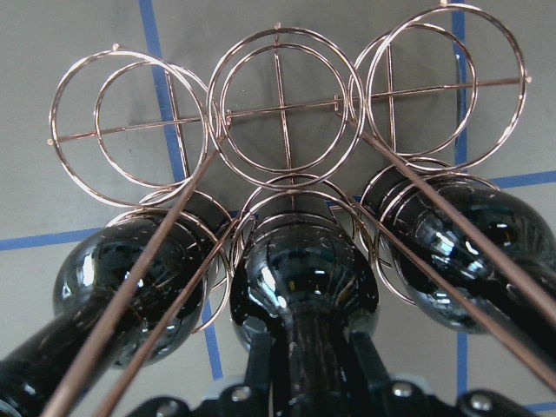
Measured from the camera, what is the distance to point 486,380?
0.40 m

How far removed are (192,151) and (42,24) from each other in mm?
150

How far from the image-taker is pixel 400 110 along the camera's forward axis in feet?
1.08

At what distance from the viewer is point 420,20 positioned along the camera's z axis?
1.026 feet

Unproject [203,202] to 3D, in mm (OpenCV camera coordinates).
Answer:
(-67, -3, 337)

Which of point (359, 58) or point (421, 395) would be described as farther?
point (359, 58)

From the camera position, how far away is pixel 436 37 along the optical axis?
317 millimetres

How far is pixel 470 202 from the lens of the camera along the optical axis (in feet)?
0.61

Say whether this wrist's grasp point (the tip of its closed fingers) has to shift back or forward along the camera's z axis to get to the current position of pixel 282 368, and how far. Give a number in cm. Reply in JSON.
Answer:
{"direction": "back", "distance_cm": 3.3}

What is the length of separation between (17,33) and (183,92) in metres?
0.14

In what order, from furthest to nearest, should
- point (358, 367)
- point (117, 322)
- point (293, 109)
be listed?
point (293, 109)
point (117, 322)
point (358, 367)

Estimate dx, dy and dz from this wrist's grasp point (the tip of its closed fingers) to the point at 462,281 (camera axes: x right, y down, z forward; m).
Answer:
(0.068, -0.027, 0.017)

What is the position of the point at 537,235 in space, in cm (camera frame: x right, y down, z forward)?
(11.2, 1.3, 17.6)

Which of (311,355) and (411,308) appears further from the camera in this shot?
(411,308)

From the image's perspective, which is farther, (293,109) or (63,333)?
(293,109)

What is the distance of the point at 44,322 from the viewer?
0.38 meters

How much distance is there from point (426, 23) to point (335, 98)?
84 mm

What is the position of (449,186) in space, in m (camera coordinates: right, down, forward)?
(0.088, -0.010, 0.213)

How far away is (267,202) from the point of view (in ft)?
1.10

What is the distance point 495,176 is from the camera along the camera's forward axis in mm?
344

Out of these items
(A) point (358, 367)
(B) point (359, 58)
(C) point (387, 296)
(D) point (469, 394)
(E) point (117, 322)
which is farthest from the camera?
(C) point (387, 296)

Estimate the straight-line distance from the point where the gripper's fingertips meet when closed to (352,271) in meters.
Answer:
0.04

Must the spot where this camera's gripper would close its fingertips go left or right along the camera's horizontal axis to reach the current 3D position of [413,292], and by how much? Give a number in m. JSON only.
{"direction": "right", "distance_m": 0.056}

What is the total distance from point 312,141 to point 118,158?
0.540 ft

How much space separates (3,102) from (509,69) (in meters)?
0.41

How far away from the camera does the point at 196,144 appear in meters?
0.34

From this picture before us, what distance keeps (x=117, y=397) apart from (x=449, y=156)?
303mm
